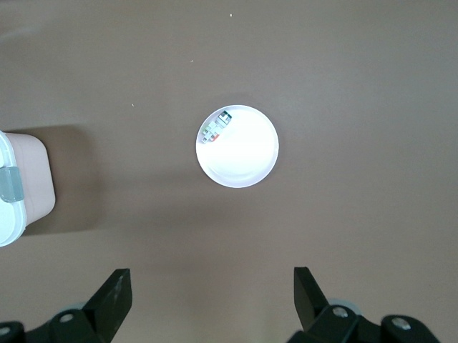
The camera is separated from the box by 51.8 centimeters.
The camera is separated from the pink plate by 63.0 centimeters.
The span of the pink plate from edge to edge is 18.6 centimeters.
From the pink plate seen at (243, 153) to the box seen at (21, 186) it is 44.4 centimeters.
